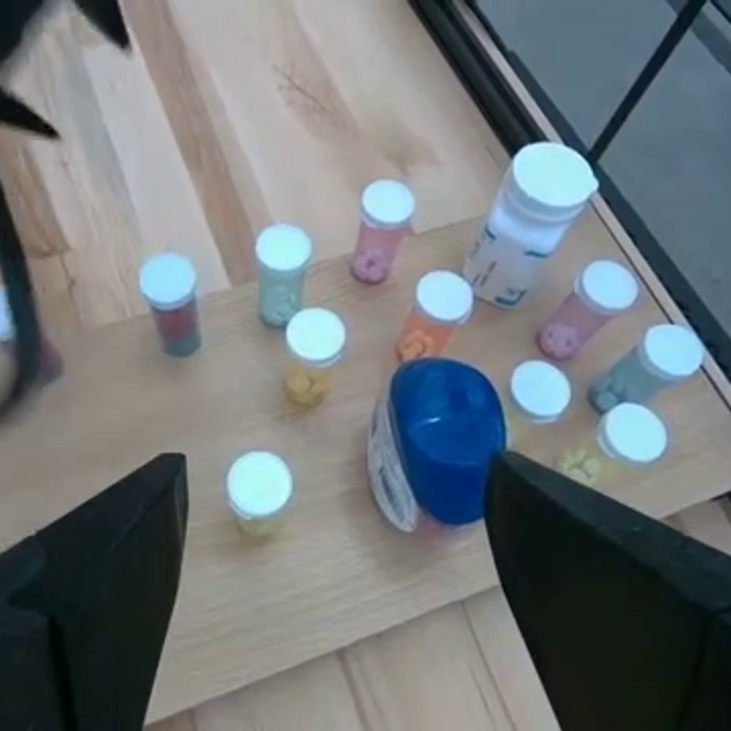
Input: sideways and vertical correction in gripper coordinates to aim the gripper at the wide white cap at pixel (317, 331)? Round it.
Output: Right: 1 centimeter / down: 3 centimeters.
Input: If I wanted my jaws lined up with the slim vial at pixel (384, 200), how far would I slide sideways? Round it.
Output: Right: 4 centimeters.
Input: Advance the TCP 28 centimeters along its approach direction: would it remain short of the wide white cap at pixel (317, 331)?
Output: No.
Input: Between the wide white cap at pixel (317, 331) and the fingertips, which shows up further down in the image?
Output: In the image, the fingertips appear further down.
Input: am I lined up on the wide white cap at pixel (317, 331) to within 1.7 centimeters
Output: No.
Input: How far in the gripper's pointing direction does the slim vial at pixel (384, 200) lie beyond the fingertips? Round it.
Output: 24 centimeters.
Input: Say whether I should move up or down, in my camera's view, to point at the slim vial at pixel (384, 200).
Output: Up.
